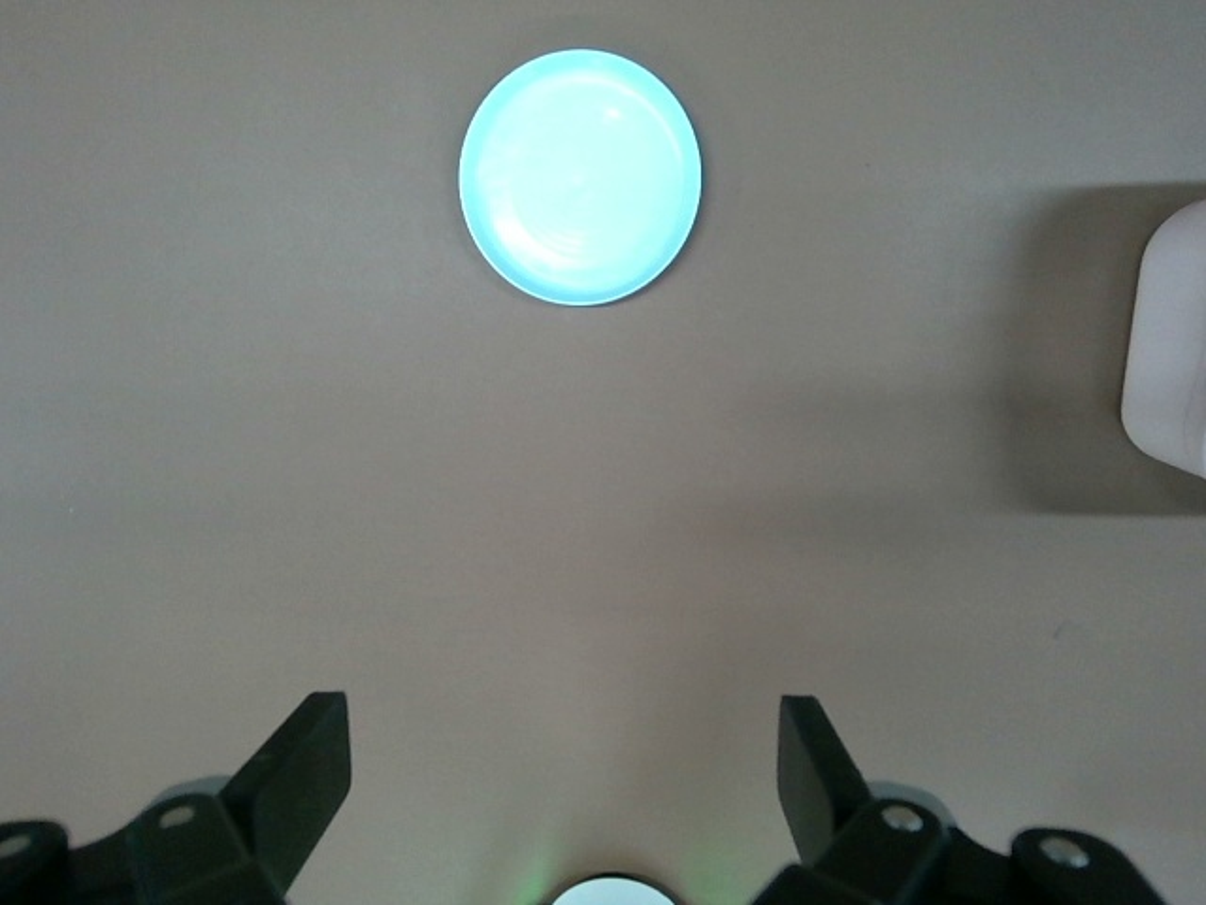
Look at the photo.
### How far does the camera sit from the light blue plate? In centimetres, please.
56.2

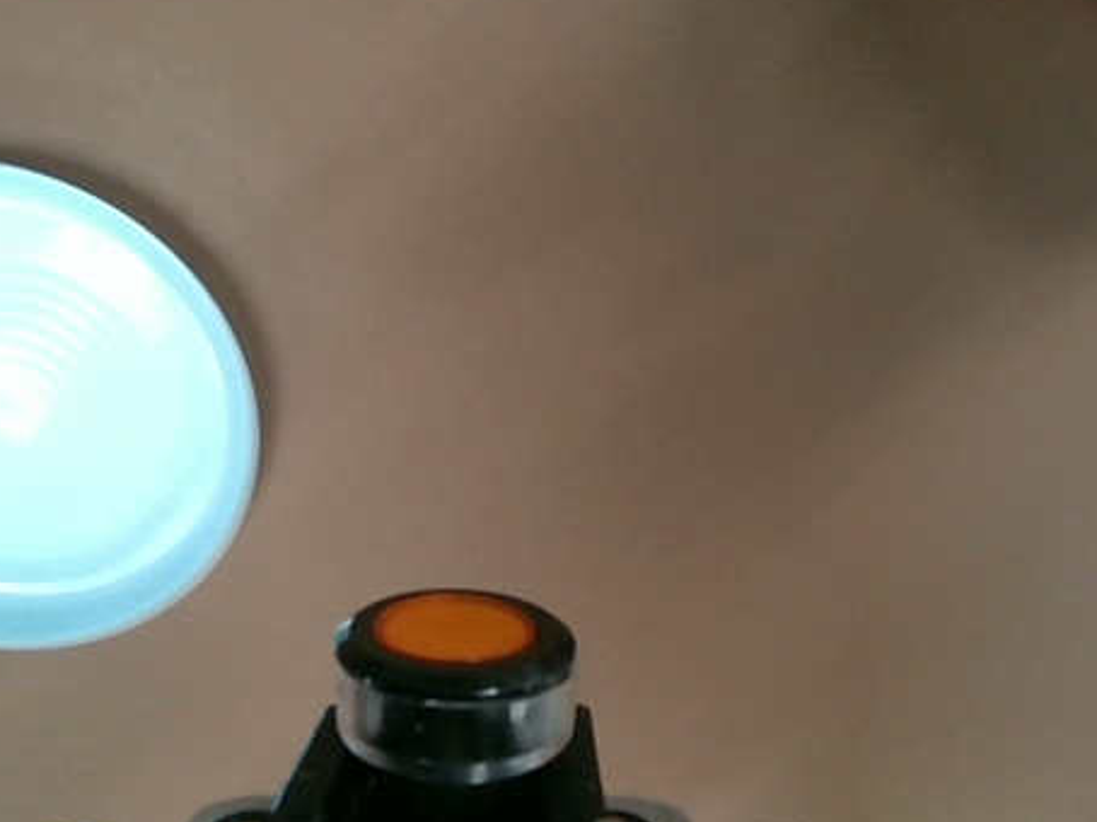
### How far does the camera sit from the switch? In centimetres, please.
12.8

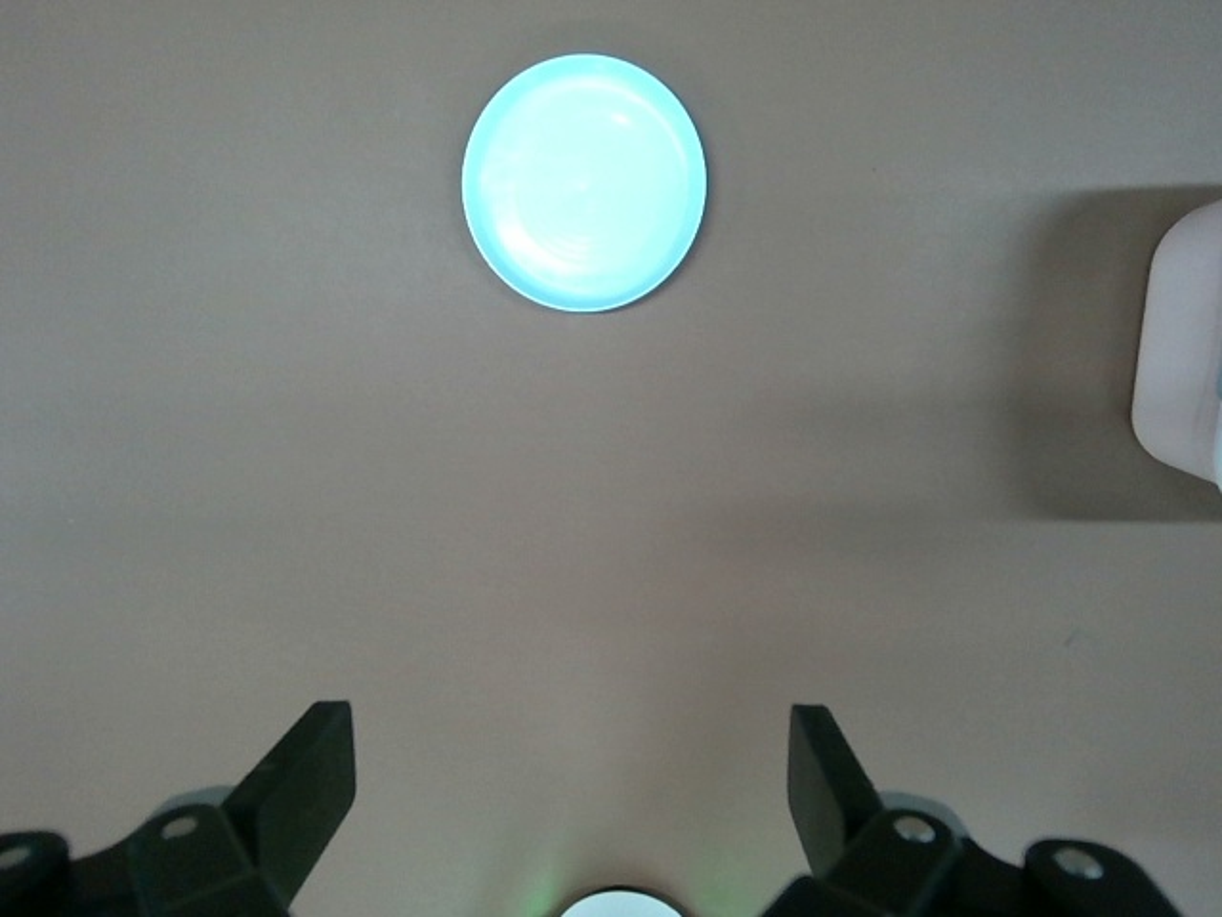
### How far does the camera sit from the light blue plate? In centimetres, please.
56.6

